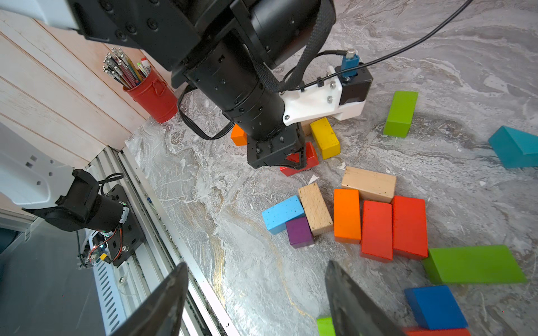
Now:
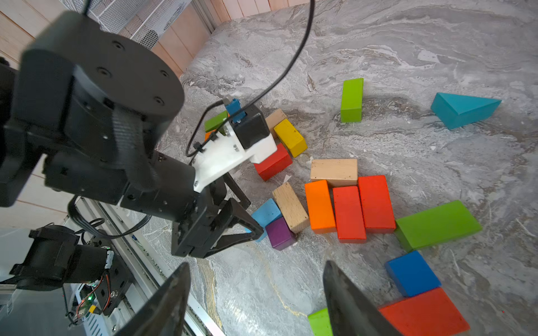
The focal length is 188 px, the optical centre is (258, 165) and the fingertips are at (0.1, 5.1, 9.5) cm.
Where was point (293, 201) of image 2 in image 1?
[319, 203]
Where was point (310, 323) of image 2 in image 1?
[316, 326]
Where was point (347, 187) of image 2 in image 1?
[380, 203]
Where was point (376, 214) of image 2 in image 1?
[407, 237]
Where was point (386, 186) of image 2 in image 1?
[424, 212]
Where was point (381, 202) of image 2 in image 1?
[415, 226]
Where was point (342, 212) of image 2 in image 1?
[371, 226]
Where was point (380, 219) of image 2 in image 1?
[411, 244]
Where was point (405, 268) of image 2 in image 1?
[430, 300]
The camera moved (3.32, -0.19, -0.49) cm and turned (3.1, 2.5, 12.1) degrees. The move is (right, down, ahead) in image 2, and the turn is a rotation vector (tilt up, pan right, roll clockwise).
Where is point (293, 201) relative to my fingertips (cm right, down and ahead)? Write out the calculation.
Same point in image 1: (319, 203)
Lens distortion: small
Corrected for the turn = (319, 203) rotated by (-3.1, -2.5, -12.1) degrees = (318, 200)
Shift in x = 318 − 293 = 25 px
Pixels from centre = 318 − 258 = 60 px
Depth = (focal length × move right − pixels from centre × move ahead) ÷ shift = (188 × 3.32 − 60 × (-0.49)) ÷ 25 = (624.16 − (-29.4)) ÷ 25 = 653.56 ÷ 25 = 26.1 cm
Right of the camera ≈ 4.9 cm
Down from the camera ≈ 4.6 cm
Offset = (right, down, depth) − fingertips = (4.9, 4.6, 26.1) − (0.1, 5.1, 9.5) = (4.8, -0.5, 16.6) cm
Is that point where the fingertips would close? no
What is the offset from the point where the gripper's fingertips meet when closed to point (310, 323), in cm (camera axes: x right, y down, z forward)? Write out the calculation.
Same point in image 1: (316, 326)
Lens distortion: small, but non-square pixels can throw off triangulation
Depth by eye ≈ 19.7 cm
Right of the camera ≈ 5.6 cm
Down from the camera ≈ 15.5 cm
Offset = (right, down, depth) − fingertips = (5.6, 15.5, 19.7) − (0.1, 5.1, 9.5) = (5.5, 10.4, 10.2) cm
Is that point where the fingertips would close? no
